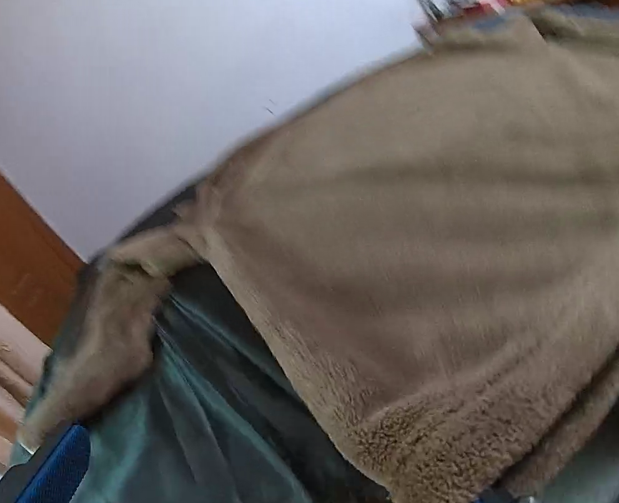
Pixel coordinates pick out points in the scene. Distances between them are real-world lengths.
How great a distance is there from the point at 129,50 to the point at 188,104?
40.5 cm

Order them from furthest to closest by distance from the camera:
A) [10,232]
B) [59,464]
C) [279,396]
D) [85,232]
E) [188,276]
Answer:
[85,232], [10,232], [188,276], [279,396], [59,464]

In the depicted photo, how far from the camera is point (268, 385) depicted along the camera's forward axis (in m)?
0.214

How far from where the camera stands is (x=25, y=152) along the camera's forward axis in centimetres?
158.9

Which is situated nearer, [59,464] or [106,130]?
[59,464]

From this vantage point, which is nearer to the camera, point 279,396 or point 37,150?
point 279,396

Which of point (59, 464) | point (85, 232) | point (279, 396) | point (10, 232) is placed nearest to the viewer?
point (59, 464)

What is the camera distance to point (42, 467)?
6.7cm

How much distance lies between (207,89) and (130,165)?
534mm

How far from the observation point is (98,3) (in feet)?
4.471

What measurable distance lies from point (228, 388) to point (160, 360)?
93mm

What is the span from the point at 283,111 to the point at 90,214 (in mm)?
1117

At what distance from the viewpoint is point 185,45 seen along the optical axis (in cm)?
156.5

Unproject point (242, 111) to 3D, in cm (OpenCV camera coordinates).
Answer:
(-29.7, -67.7, 176.1)

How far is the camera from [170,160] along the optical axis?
5.844ft

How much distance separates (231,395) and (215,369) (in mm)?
31

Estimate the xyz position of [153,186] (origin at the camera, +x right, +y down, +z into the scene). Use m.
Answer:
(-0.758, -0.341, 1.810)

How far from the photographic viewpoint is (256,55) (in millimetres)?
1657

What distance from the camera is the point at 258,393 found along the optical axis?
21.2 cm

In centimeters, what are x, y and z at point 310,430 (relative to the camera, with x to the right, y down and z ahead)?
(0.2, 8.7, 17.8)

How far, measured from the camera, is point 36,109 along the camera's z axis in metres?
1.512

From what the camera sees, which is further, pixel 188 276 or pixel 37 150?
pixel 37 150

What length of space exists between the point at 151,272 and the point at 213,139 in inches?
59.66
